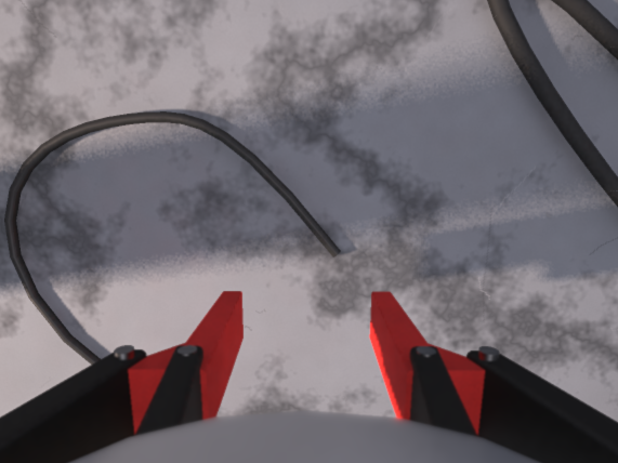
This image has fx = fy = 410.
How far in front of the tool tip does the spot at [272, 154] sit along the tool axis, ignoring sideways offset, in mm? Answer: 39mm
Say whether the arm needs to shift left or right to align with the spot at [591, 291]. Answer: right
What's the forward offset of the spot at [591, 291] from the fingertips along the tool axis, in mm? Answer: 37mm
Distance the end effector must still advance to draw level with the spot at [318, 137], in mm? Answer: 38mm
Gripper-to-spot at [272, 154] alignment offset, please. (Unit: mm) Answer: left 15mm / up 57mm
For this frame, decide whether the end effector is aligned with the spot at [318, 137] to within 30mm. True or false? Answer: false
